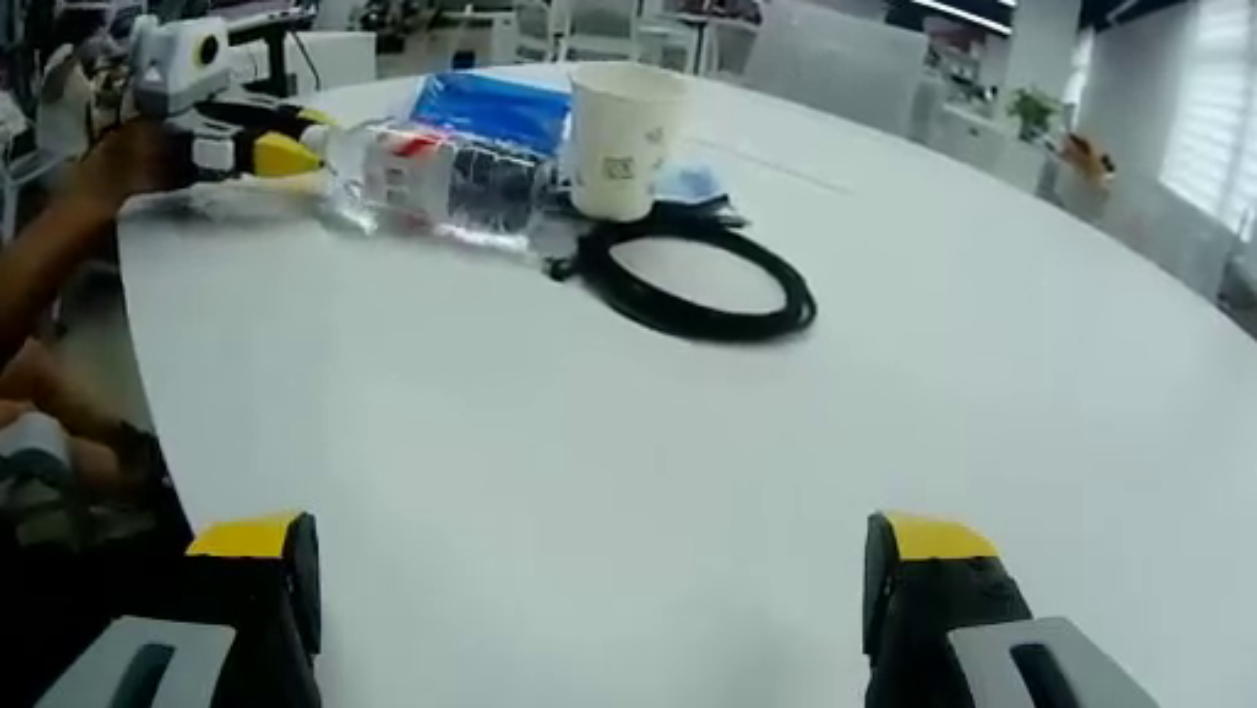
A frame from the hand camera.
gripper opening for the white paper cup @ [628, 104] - 60 millimeters
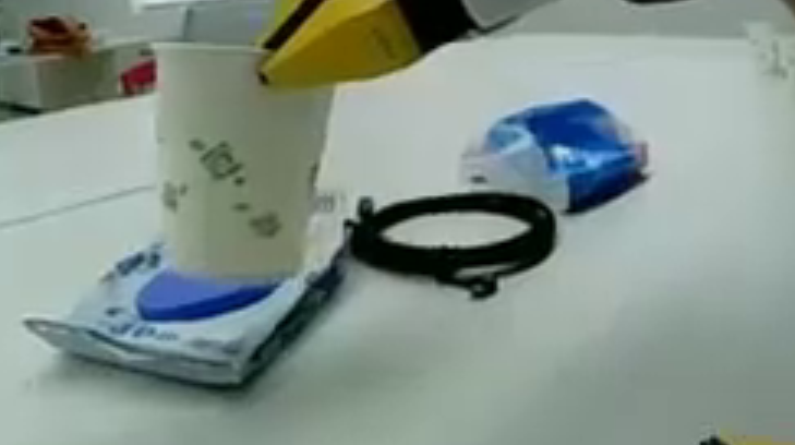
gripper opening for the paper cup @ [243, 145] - 55 millimeters
